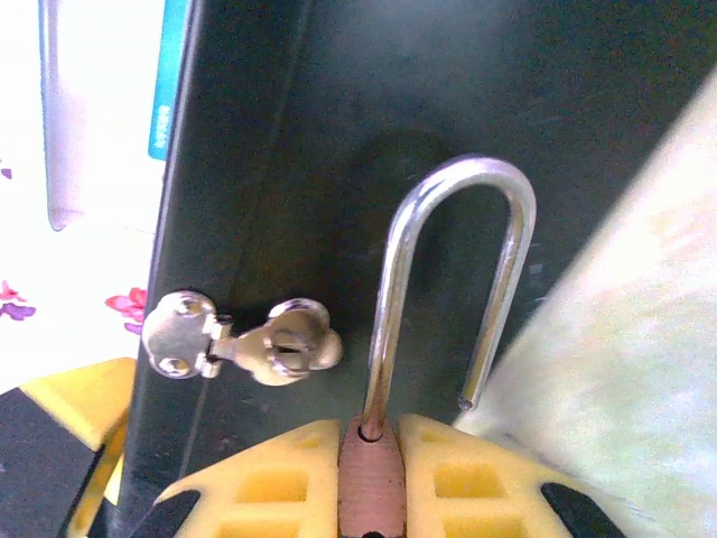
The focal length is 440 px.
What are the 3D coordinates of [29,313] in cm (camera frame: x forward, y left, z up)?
(64.3, 49.4, -6.5)

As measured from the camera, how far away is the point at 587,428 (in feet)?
0.285

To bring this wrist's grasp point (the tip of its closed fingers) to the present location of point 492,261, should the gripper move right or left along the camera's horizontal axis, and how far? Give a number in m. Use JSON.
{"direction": "right", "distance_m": 0.024}

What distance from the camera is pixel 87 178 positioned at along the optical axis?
25.2 centimetres

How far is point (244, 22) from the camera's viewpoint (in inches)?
2.73

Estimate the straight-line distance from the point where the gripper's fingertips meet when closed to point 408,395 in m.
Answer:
0.018

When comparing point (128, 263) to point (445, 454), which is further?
point (128, 263)

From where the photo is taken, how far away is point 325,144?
7.7 cm

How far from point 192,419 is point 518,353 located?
8.6 centimetres

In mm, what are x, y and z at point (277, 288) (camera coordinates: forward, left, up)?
(91, 17, -4)

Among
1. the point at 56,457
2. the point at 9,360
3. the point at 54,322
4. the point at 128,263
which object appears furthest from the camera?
the point at 128,263

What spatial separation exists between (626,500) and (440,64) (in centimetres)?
8.3

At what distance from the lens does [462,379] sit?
0.103 meters

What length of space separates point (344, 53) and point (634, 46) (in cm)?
4.9

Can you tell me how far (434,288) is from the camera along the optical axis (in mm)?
91

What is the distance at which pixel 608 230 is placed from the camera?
0.090 metres

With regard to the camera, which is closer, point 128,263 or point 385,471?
point 385,471

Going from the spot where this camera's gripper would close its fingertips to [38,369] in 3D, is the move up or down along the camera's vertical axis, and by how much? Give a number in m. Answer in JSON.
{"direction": "down", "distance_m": 0.104}

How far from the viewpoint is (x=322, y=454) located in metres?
0.075

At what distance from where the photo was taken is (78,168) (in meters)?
0.245

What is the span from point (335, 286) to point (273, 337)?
0.017 meters

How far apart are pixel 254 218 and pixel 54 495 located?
11.7 cm

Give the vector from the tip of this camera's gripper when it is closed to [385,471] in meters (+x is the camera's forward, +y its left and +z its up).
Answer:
(-0.021, -0.002, 0.003)

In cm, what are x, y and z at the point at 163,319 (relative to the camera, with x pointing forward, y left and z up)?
(9.2, 4.2, -1.1)

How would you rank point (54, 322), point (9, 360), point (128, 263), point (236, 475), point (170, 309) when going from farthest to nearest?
point (128, 263)
point (54, 322)
point (9, 360)
point (170, 309)
point (236, 475)

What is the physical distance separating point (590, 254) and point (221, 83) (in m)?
0.080

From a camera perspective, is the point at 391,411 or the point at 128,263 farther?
the point at 128,263
